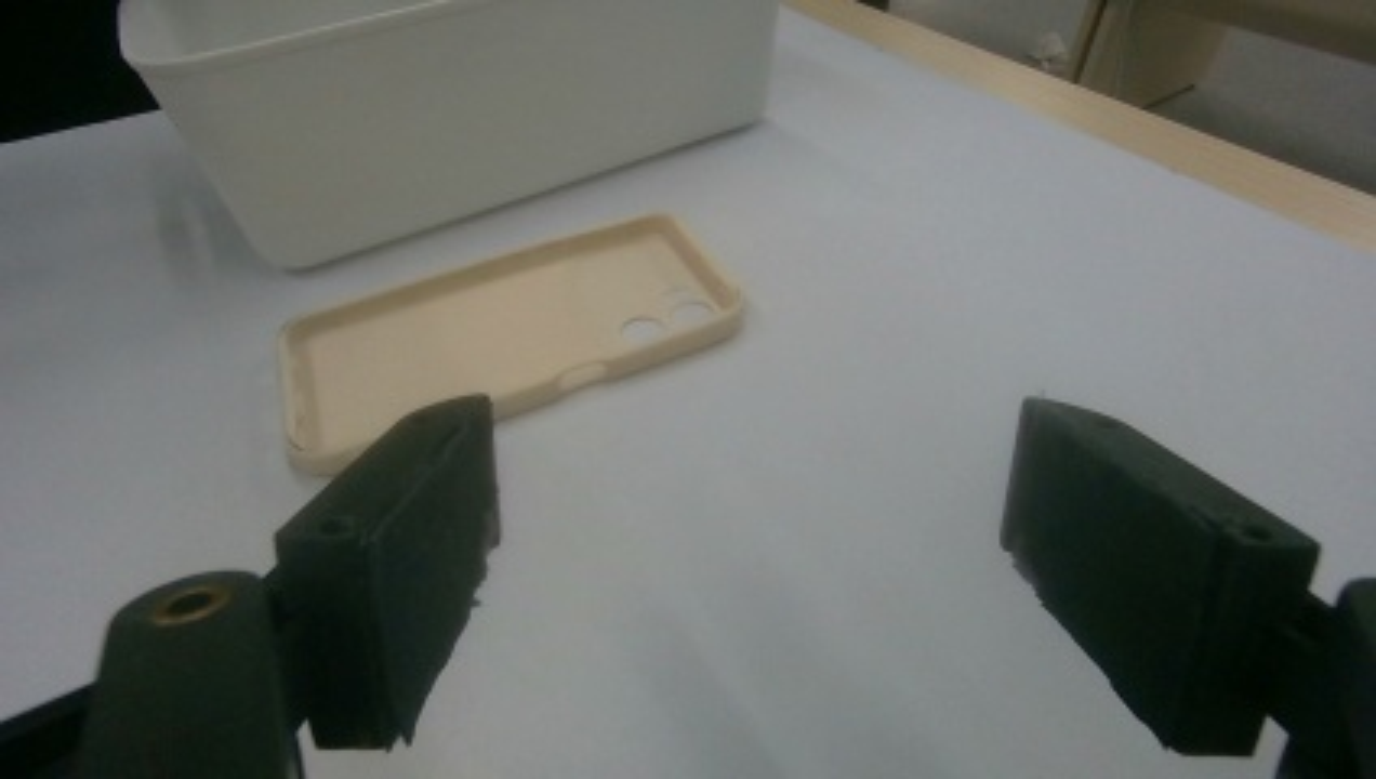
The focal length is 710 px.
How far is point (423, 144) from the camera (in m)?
0.293
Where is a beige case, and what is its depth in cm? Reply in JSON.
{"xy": [579, 309], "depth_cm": 28.0}
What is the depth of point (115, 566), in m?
0.209
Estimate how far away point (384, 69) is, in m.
0.267
